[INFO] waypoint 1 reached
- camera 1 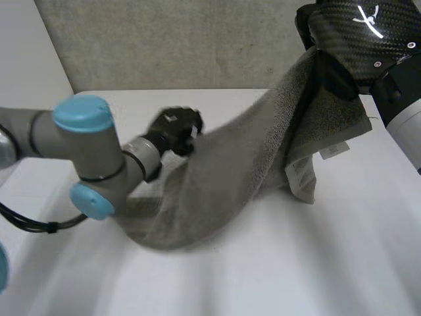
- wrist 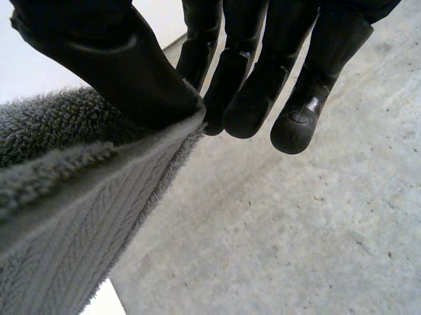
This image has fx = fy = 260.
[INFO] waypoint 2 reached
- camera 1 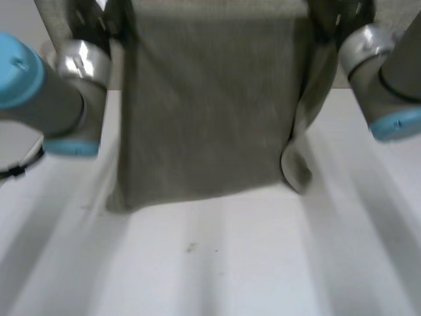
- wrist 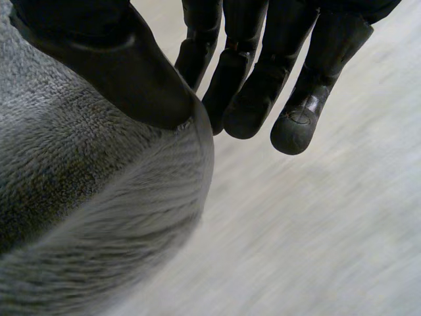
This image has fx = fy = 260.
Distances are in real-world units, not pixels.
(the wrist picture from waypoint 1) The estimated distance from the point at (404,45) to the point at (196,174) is 72.6 centimetres.
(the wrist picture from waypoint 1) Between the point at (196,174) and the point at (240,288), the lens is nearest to the point at (240,288).
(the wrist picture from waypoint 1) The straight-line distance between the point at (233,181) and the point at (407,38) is 67.8 centimetres.
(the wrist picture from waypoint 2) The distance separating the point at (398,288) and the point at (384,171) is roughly 21.4 centimetres.
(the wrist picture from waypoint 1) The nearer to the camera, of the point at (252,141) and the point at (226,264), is the point at (226,264).
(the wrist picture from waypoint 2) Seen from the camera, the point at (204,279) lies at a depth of 49.1 centimetres.
